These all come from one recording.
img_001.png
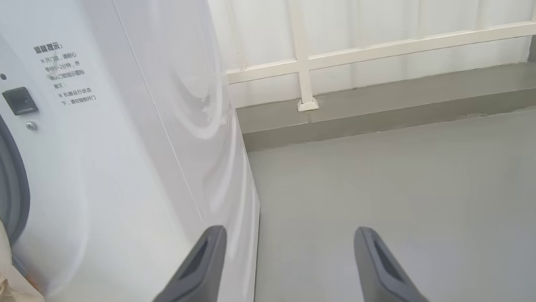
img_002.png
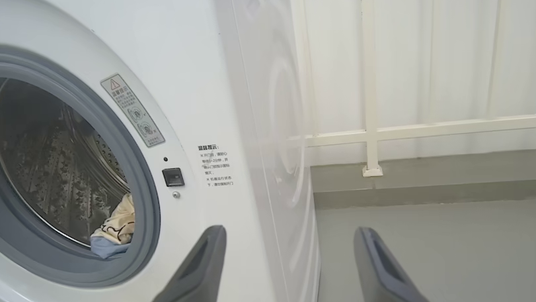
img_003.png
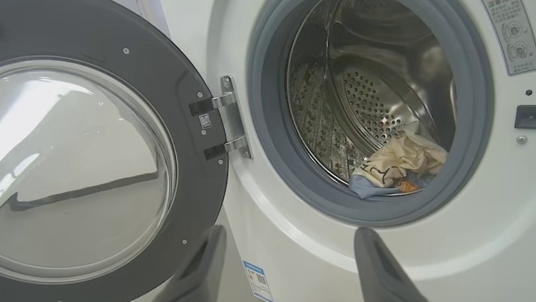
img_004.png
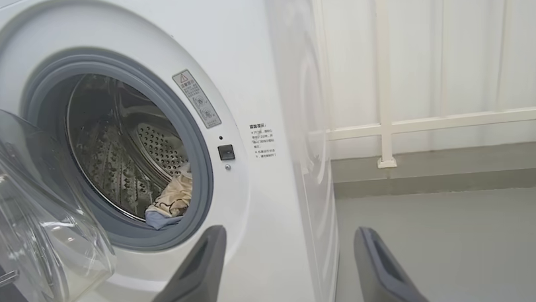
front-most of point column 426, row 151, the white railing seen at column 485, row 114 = the white railing seen at column 485, row 114
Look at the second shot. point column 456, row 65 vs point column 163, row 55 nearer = point column 163, row 55
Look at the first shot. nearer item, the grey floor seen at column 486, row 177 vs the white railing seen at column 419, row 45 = the grey floor
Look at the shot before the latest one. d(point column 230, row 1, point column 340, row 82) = 40.0 cm
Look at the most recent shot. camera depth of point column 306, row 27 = 63.3 cm
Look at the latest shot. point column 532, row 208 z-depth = 96.1 cm
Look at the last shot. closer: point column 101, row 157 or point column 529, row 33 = point column 101, row 157
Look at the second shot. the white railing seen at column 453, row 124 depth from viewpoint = 116.1 cm
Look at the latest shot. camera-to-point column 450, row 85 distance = 127.0 cm
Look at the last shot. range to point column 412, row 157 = 136.5 cm
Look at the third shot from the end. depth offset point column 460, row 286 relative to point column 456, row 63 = -45.3 cm
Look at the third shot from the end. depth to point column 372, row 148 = 123.4 cm
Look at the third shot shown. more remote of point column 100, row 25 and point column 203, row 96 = point column 203, row 96
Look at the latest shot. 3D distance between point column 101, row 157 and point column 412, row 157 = 115.8 cm
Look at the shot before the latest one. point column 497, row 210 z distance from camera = 33.3 cm
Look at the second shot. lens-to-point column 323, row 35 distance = 123.6 cm
